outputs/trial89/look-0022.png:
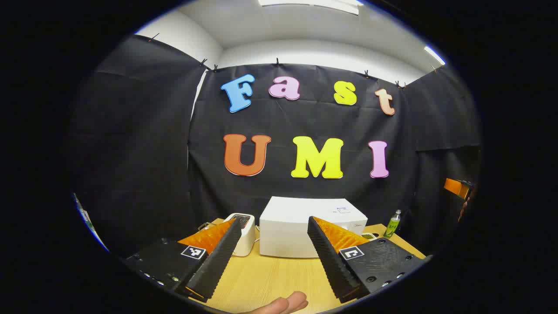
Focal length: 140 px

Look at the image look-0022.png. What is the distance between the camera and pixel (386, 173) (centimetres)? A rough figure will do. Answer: 76
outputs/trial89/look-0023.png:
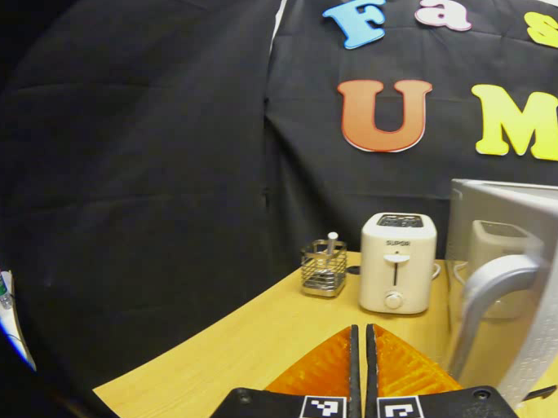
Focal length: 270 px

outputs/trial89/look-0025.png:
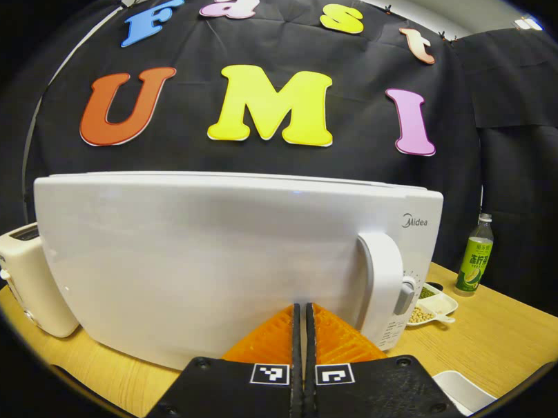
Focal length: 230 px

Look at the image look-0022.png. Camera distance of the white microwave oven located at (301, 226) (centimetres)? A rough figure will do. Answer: 40
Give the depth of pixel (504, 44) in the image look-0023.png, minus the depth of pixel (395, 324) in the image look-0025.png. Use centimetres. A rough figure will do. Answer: 30
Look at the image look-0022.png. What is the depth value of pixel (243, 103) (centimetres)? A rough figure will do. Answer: 86
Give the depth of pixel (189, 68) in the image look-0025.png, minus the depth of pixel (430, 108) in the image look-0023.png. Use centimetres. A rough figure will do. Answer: -17
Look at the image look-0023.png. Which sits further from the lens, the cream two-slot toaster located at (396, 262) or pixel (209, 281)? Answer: pixel (209, 281)
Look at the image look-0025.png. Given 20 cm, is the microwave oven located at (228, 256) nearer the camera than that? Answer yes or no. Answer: yes
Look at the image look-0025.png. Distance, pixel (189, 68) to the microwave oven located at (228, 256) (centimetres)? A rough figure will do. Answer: 64
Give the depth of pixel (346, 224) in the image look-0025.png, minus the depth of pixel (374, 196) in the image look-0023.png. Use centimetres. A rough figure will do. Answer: -61
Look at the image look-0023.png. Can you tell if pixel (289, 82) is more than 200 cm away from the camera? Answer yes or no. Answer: no
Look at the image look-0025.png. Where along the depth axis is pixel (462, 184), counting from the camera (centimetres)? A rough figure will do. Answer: 61
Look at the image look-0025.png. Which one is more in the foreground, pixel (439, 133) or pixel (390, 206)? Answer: pixel (390, 206)
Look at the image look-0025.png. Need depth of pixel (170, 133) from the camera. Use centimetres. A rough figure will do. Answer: 49
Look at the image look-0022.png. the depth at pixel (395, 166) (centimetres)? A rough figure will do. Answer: 75
